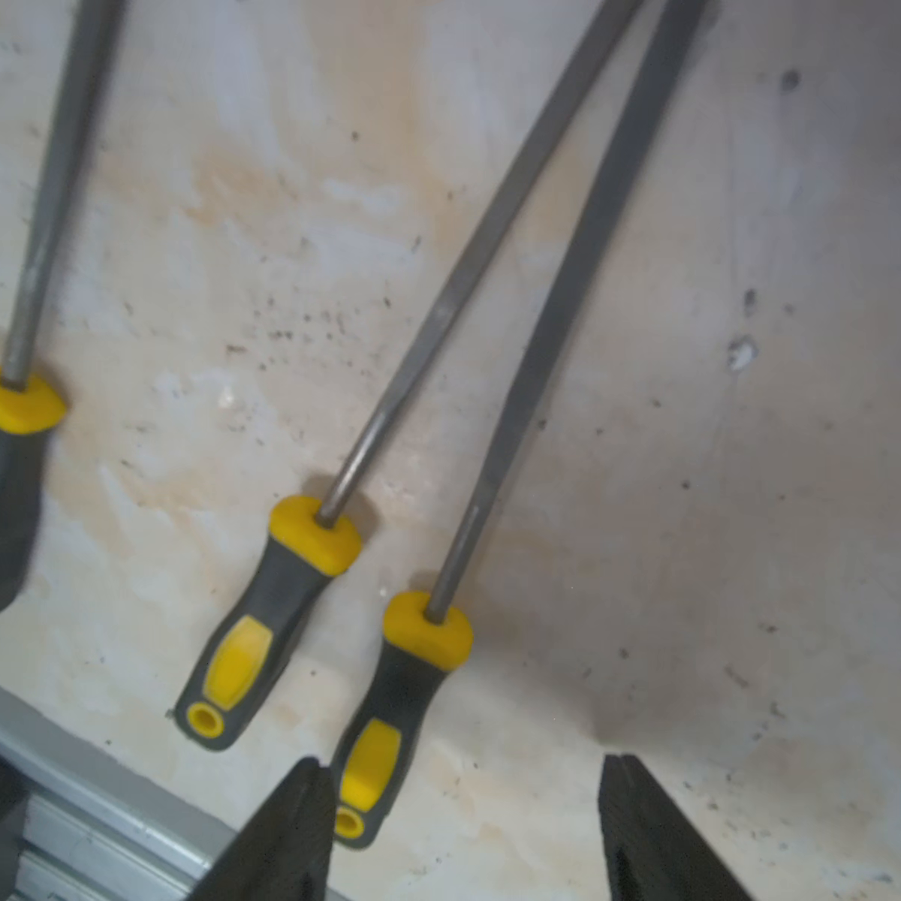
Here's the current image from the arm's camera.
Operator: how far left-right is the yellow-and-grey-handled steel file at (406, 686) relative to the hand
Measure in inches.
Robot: left: 0.5 inches
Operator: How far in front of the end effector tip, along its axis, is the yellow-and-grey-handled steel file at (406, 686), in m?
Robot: 0.006 meters
